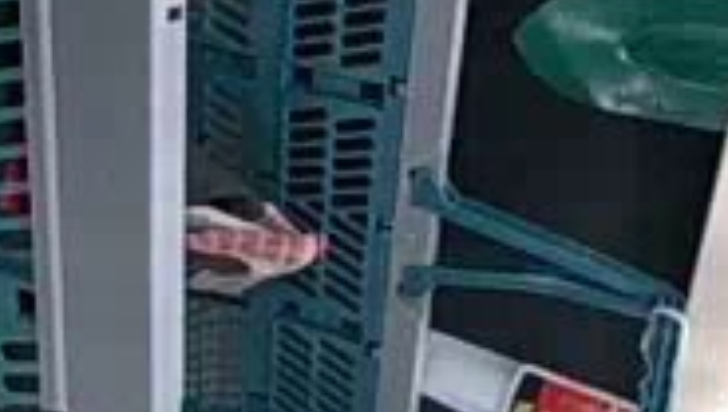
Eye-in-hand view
The scene depth at pixel (698, 69) is 36.0 cm.
The range from the camera to pixel (21, 350) is 23.7 cm.
Pixel (650, 334) appears at a camera distance of 35.4 cm.
The camera sees pixel (338, 132) at a depth of 40.0 cm.
The depth of pixel (168, 49) is 17.7 cm.
In this image, the depth of pixel (678, 101) is roughly 37.0 cm.
The distance between the lens and pixel (619, 207) is 48.8 cm.
From pixel (168, 49) to pixel (698, 69) it is 26.3 cm.
